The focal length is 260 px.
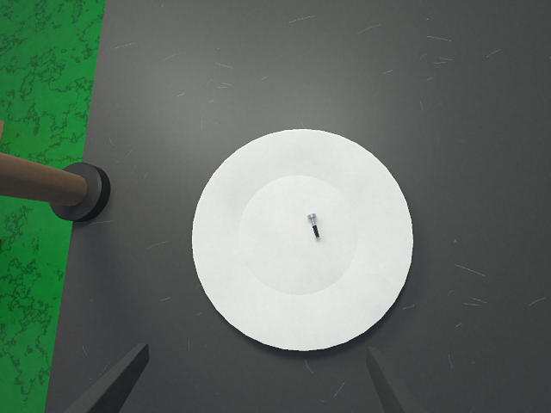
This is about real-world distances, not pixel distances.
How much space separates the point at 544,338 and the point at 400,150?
9.84 inches

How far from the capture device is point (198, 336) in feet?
1.089

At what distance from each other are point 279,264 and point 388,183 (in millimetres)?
164

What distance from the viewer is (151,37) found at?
17.23 inches

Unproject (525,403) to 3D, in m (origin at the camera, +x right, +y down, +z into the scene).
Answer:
(0.254, 0.200, 0.263)

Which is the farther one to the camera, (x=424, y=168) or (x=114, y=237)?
(x=114, y=237)

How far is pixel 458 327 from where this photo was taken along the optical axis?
0.936ft

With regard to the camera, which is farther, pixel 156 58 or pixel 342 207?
pixel 156 58

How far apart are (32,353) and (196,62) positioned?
4.710 feet

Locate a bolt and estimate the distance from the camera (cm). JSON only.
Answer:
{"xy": [313, 224], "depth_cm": 32.1}

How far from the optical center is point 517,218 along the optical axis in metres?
0.295

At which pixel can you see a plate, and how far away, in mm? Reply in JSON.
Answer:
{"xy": [280, 246], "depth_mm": 331}

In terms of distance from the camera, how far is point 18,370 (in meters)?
1.105

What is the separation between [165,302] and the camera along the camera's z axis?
1.141 ft

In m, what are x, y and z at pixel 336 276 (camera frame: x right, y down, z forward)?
(0.073, 0.085, 0.313)

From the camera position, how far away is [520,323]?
0.276 m

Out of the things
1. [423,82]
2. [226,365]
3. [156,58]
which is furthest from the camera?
[156,58]

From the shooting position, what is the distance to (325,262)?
1.044 ft

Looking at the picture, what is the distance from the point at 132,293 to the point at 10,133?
1641 mm
